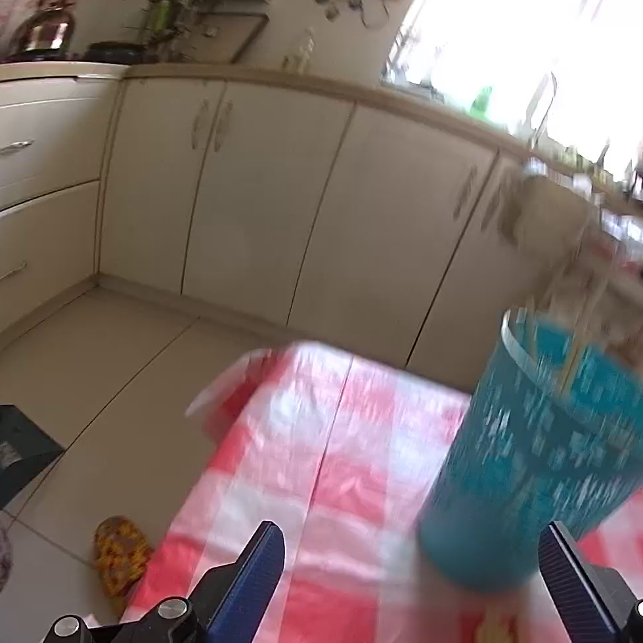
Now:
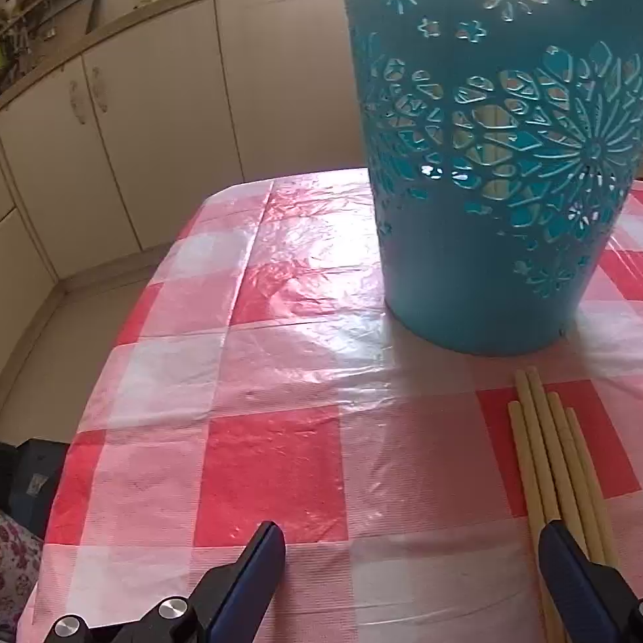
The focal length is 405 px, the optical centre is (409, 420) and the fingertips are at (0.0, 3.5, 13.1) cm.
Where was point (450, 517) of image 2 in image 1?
out of view
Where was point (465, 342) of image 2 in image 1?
[462, 580]
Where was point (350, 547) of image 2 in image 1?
out of view
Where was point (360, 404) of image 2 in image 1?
[390, 600]
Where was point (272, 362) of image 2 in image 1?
[338, 550]
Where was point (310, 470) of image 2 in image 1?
[354, 633]
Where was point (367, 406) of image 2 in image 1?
[394, 603]
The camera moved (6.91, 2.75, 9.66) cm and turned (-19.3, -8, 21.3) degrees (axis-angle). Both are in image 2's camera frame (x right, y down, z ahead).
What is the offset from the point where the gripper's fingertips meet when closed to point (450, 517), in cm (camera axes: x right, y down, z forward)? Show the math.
Same point in image 1: out of view, so can't triangulate
Estimated depth ~ 13.3 cm
Right of the camera = (x - centre x) * depth / focal length = (450 - 409) * 13.3 / 405 = 1.3 cm
Down from the camera = (y - centre y) * depth / focal length = (517 - 420) * 13.3 / 405 = 3.2 cm
From the fingertips = (right, down, depth) - fingertips = (1.3, 3.2, 13.3) - (0.0, 3.5, 13.1) = (1.3, -0.3, 0.2) cm
Between the fingers? yes
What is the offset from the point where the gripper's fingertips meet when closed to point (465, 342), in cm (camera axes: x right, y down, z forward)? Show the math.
Same point in image 1: (462, 580)
Lens distortion: too large to triangulate
Estimated depth ~ 17.2 cm
Right of the camera = (x - centre x) * depth / focal length = (465 - 409) * 17.2 / 405 = 2.4 cm
Down from the camera = (y - centre y) * depth / focal length = (342 - 420) * 17.2 / 405 = -3.3 cm
From the fingertips = (right, down, depth) - fingertips = (2.4, -3.3, 17.2) - (0.0, 3.5, 13.1) = (2.4, -6.8, 4.1) cm
Between the fingers? no
